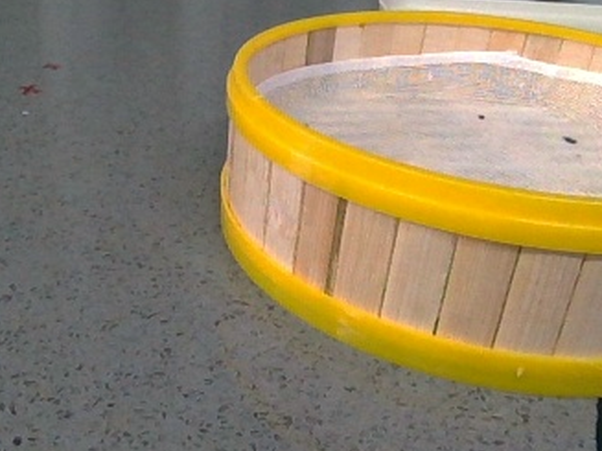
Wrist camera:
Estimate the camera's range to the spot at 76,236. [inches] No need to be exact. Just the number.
11
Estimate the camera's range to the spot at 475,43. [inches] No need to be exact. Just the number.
16
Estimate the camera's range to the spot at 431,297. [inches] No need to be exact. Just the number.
9
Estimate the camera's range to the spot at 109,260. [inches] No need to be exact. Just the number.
11
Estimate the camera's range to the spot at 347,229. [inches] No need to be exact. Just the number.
9
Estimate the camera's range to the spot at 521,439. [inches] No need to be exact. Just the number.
8
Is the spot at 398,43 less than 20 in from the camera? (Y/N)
Y
